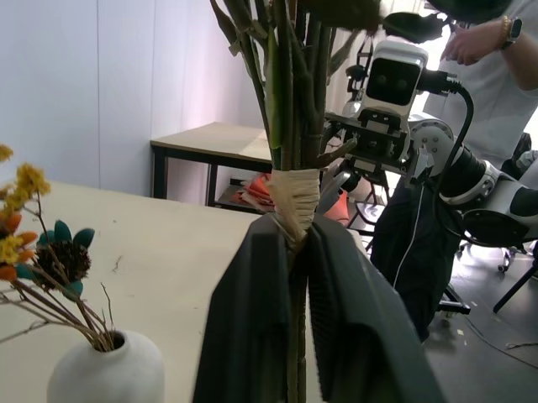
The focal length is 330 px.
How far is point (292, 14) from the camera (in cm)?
8.3
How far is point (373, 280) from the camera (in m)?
0.07
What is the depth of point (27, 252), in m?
0.16
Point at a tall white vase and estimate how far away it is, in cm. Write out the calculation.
Position in the image: (128, 374)
Edges: (55, 367), (163, 367)
Apparent size = 163 - 55 = 108 px
Actual size ≈ 7.1 cm
Distance = focal length × actual size / apparent size = 330 × 7.1 / 108 = 21.7 cm
